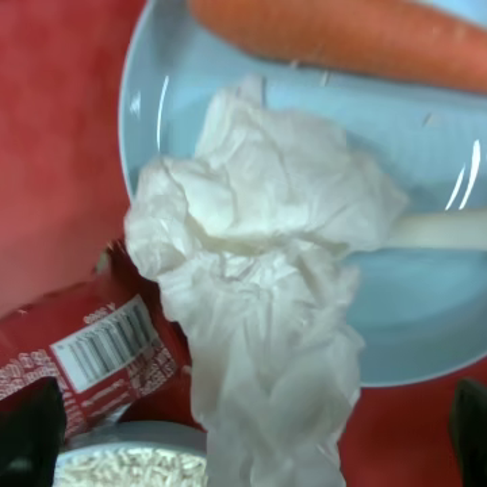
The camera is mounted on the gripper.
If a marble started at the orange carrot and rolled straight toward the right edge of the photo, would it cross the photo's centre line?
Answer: no
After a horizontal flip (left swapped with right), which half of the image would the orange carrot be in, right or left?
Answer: left
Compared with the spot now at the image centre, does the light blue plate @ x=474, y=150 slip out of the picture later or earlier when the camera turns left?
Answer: earlier
